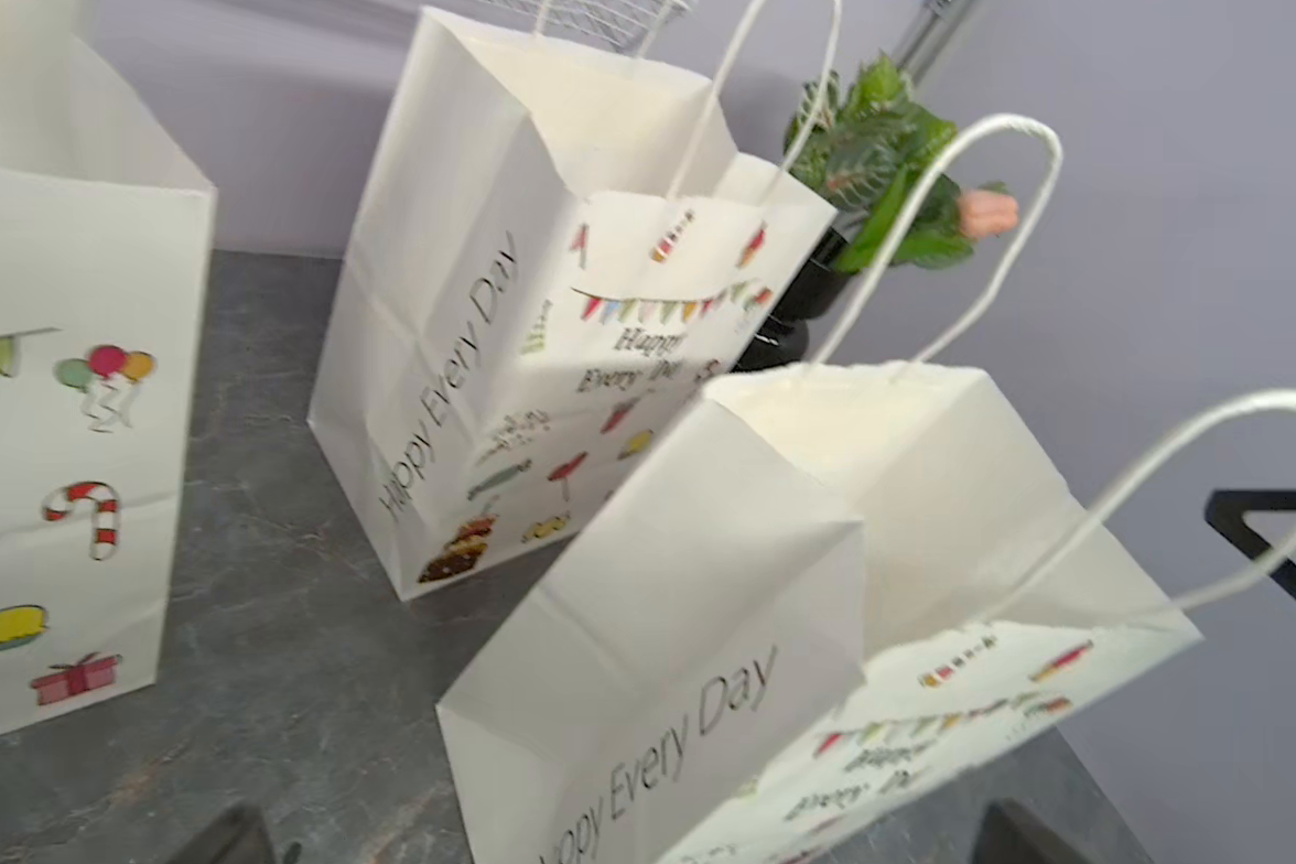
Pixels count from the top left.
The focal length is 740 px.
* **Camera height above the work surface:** 401 millimetres
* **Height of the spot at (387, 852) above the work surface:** 0 millimetres
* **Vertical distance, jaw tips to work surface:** 309 millimetres
